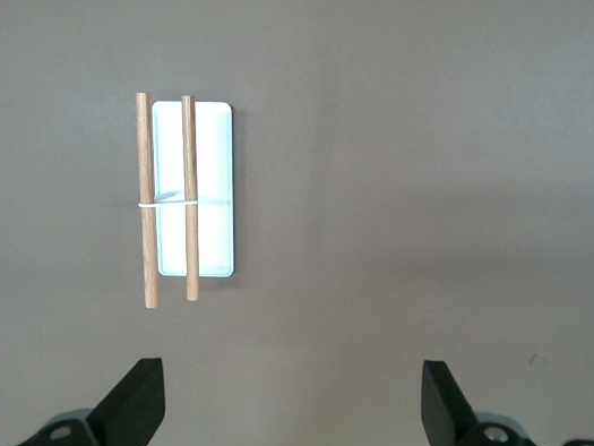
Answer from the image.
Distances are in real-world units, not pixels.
Between the point at (x=301, y=44) and the point at (x=182, y=405), what's the distance? 55.3 centimetres
Is the point at (x=515, y=7) further away from the camera than the point at (x=182, y=405)? no
please estimate depth for the point at (x=371, y=263) 62.6 centimetres
Check: the point at (x=301, y=44) nearer than 30 centimetres to camera? no
How far would I have to move to get from the point at (x=371, y=263) to the point at (x=342, y=365) in a straight line? 16.2 centimetres
distance the point at (x=515, y=7) and the point at (x=308, y=60) 28.4 centimetres
So how far away from us is the point at (x=543, y=58) in this picture? 57.0 centimetres
What's the range from the camera to the point at (x=308, y=60)? 58.5 centimetres
